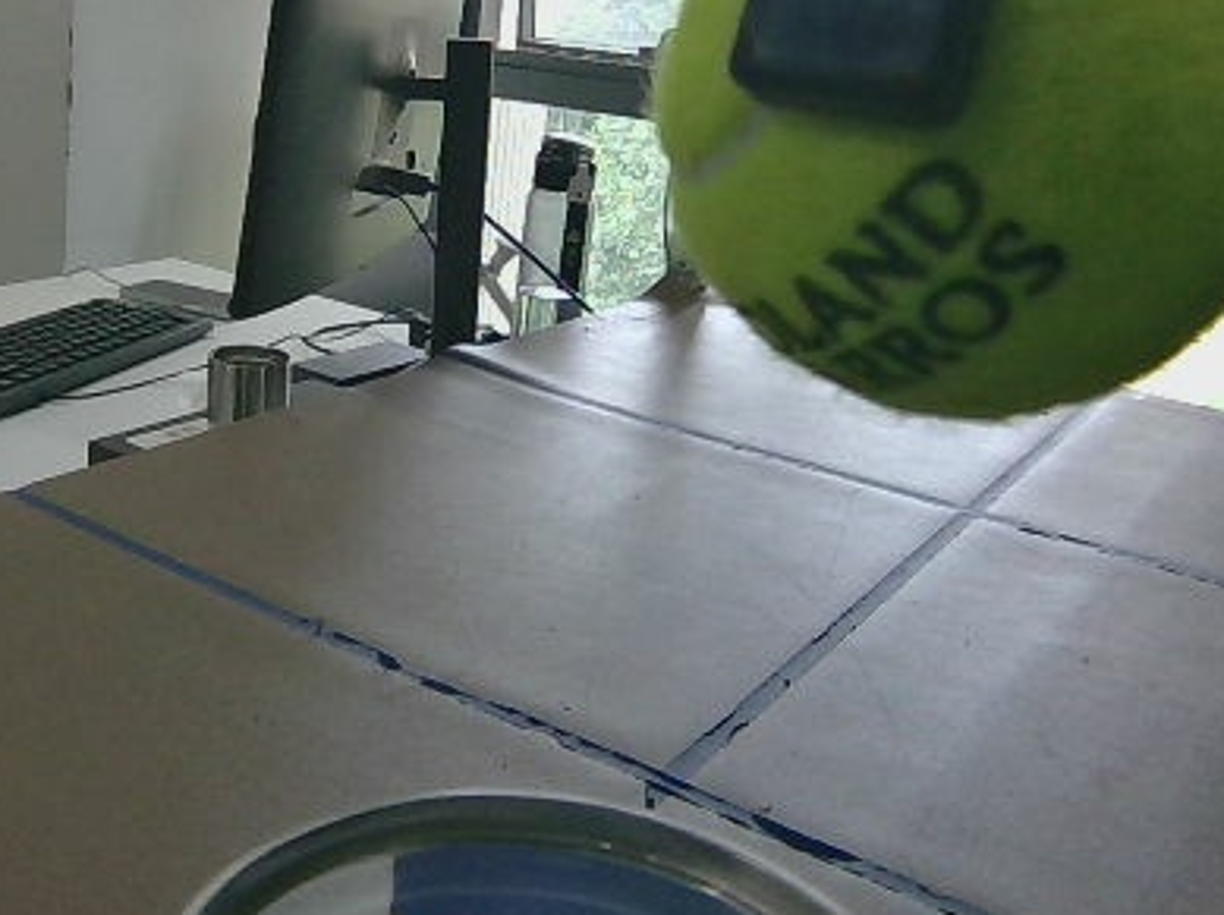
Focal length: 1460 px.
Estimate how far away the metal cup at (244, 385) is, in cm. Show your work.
Physical size ≈ 5.4 cm
Endpoints: (209, 385), (287, 385)
Size in the image = 287 − 209 = 78 px
Distance = focal length × physical size / size in the image = 1460 × 5.4 / 78 = 101.1 cm
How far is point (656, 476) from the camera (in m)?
0.904
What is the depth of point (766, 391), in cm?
110.6
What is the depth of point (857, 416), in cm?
105.9
